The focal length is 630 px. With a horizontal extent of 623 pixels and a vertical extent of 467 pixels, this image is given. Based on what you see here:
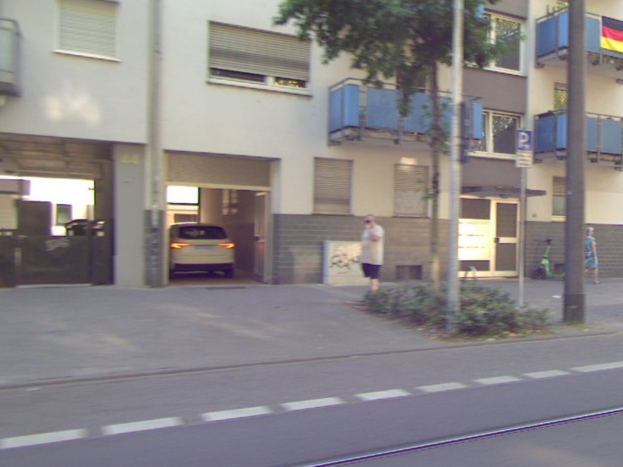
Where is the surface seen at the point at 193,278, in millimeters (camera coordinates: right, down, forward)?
(-2753, 1046, 15920)

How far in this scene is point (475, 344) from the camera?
833cm

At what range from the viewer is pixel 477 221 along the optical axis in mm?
17640

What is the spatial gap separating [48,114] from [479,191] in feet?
35.1

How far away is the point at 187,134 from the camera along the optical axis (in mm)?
14848

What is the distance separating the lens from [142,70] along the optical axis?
14.4 metres

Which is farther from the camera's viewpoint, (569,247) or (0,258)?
(0,258)

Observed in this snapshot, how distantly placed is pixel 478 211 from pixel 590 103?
5354 mm

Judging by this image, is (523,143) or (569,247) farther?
(523,143)

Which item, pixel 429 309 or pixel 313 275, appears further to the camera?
pixel 313 275

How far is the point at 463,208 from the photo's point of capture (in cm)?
1754

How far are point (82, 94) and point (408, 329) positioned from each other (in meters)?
8.62

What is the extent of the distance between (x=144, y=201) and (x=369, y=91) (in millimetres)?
5546

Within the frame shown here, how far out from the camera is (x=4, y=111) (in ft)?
44.5

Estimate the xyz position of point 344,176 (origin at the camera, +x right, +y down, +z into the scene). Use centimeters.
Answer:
(87, -139, 1618)

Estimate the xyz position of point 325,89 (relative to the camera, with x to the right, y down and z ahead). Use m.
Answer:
(0.39, -3.40, 15.66)

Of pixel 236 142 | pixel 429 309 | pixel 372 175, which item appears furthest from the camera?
pixel 372 175

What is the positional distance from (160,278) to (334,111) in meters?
5.43

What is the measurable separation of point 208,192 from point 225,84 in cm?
898

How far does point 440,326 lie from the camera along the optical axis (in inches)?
359

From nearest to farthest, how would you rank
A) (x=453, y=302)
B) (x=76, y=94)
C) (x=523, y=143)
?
(x=453, y=302) → (x=523, y=143) → (x=76, y=94)

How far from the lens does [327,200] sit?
52.7ft

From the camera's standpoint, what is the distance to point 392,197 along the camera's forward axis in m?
16.6
